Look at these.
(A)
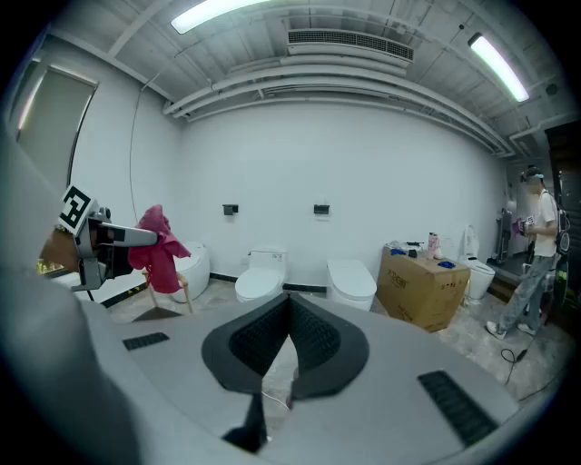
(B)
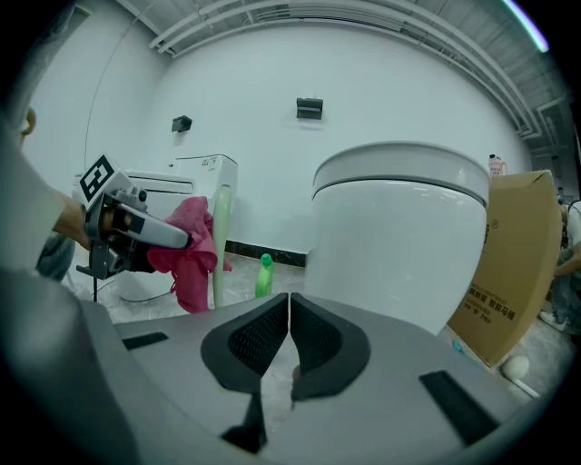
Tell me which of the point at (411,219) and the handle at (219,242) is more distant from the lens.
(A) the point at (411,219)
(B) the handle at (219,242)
B

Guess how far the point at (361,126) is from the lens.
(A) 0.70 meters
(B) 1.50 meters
A

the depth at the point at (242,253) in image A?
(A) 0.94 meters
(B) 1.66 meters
B

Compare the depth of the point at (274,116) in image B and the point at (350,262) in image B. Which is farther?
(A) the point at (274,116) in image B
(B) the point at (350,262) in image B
A

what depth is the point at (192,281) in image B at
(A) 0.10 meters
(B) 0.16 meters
B

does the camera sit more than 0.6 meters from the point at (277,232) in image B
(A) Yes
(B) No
A

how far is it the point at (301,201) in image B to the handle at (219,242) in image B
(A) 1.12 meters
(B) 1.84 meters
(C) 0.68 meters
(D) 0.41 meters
C

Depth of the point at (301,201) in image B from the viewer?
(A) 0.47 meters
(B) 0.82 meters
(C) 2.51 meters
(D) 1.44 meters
B

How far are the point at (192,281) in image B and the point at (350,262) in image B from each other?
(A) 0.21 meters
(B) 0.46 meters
A

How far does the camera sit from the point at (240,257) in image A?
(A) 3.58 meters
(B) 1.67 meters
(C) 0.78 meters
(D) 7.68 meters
B

